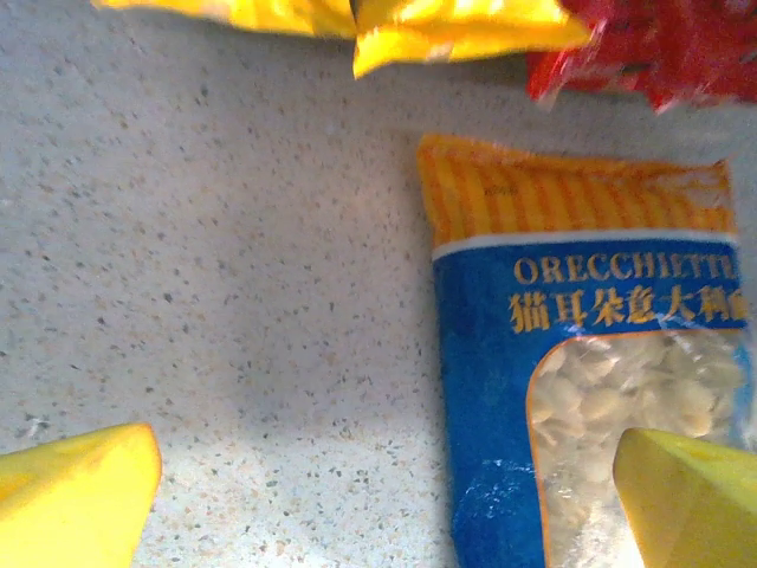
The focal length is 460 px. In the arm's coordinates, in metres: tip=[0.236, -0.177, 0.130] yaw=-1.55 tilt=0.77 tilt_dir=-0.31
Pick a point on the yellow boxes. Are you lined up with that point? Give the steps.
Yellow boxes: pixel (451, 31)
Where the gripper would land if lowered straight down: (306, 423)
Offset right in the picture ≈ 0.034 m
Offset up in the picture ≈ 0.139 m
Picture right, in the arm's axes = (cos(yaw), sin(yaw)) = (cos(-1.55), sin(-1.55)) = (0.021, -1.000)
Picture up, in the arm's axes = (-sin(yaw), cos(yaw)) = (1.000, 0.021)
Move = offset right × picture right + offset up × picture up = 0.034 × (0.021, -1.000) + 0.139 × (1.000, 0.021) = (0.140, -0.031) m
Target = tip + move = (0.236, -0.177) + (0.140, -0.031) = (0.376, -0.208) m
Length of the move = √(0.140² + (-0.031)²) = 0.143 m
Lined up (within 0.02 m)? 0.143 ≥ 0.02, so no
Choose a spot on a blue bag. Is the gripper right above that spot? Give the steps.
Blue bag: pixel (568, 379)
Where the gripper would land if lowered straight down: (306, 423)
Offset right in the picture ≈ 0.108 m
Offset up in the picture ≈ 0.019 m
Picture right, in the arm's axes = (cos(yaw), sin(yaw)) = (cos(-1.55), sin(-1.55)) = (0.021, -1.000)
Picture up, in the arm's axes = (-sin(yaw), cos(yaw)) = (1.000, 0.021)
Move = offset right × picture right + offset up × picture up = 0.108 × (0.021, -1.000) + 0.019 × (1.000, 0.021) = (0.021, -0.108) m
Target = tip + move = (0.236, -0.177) + (0.021, -0.108) = (0.257, -0.285) m
Length of the move = √(0.021² + (-0.108)²) = 0.110 m
Lined up (within 0.02 m)? 0.110 ≥ 0.02, so no
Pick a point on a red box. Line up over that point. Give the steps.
Red box: pixel (638, 47)
Where the gripper would land if lowered straight down: (306, 423)
Offset right in the picture ≈ 0.120 m
Offset up in the picture ≈ 0.154 m
Picture right, in the arm's axes = (cos(yaw), sin(yaw)) = (cos(-1.55), sin(-1.55)) = (0.021, -1.000)
Picture up, in the arm's axes = (-sin(yaw), cos(yaw)) = (1.000, 0.021)
Move = offset right × picture right + offset up × picture up = 0.120 × (0.021, -1.000) + 0.154 × (1.000, 0.021) = (0.157, -0.117) m
Target = tip + move = (0.236, -0.177) + (0.157, -0.117) = (0.393, -0.294) m
Length of the move = √(0.157² + (-0.117)²) = 0.196 m
Already lined up (within 0.02 m)? 0.196 ≥ 0.02, so no
